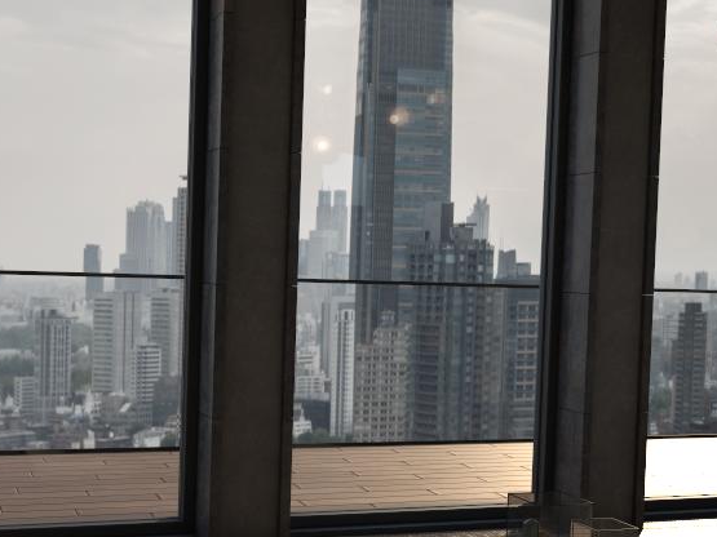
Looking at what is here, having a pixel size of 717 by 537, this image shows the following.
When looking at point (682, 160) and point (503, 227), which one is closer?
point (503, 227)

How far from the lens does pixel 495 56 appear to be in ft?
19.2

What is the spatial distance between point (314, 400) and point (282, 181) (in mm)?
1105

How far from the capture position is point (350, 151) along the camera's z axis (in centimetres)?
557

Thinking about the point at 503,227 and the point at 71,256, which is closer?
the point at 71,256

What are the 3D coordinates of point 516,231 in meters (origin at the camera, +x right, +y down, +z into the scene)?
(0.81, -0.19, 5.91)

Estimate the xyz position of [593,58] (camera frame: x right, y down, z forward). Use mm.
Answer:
(1166, -1041, 5769)

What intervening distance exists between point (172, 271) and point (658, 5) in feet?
9.11

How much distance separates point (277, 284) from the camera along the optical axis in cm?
516

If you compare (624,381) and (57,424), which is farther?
(624,381)

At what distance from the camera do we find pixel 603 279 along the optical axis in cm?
580

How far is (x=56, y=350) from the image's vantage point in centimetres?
506

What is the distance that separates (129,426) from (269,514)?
2.49ft

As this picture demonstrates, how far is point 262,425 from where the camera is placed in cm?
515

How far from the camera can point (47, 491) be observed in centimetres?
506

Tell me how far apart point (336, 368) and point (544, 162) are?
1.54 m

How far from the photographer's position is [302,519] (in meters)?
5.47

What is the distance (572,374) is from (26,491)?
2.74 meters

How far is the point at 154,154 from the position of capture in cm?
521

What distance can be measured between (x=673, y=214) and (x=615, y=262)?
25.8 inches

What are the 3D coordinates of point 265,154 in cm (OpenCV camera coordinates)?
(-42, -51, 513)

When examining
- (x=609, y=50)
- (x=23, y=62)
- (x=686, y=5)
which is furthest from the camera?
(x=686, y=5)

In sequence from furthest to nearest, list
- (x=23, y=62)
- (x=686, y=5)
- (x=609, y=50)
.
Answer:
1. (x=686, y=5)
2. (x=609, y=50)
3. (x=23, y=62)
